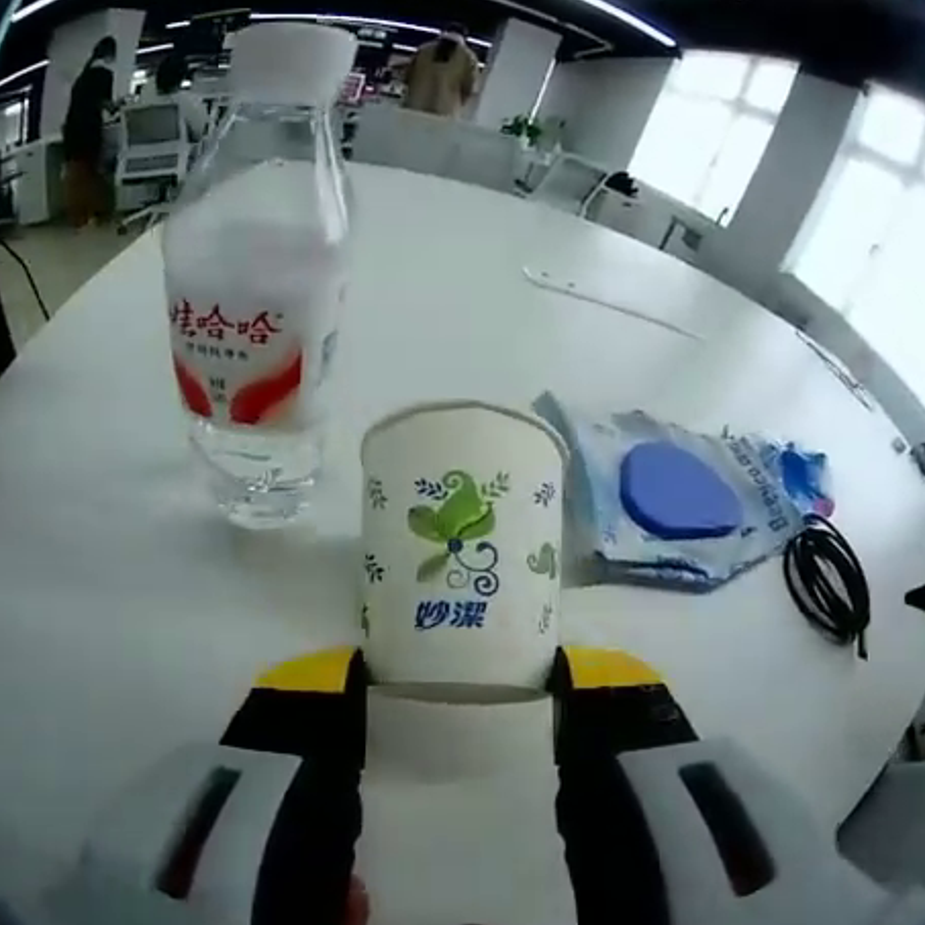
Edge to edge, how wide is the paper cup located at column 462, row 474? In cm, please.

5.2

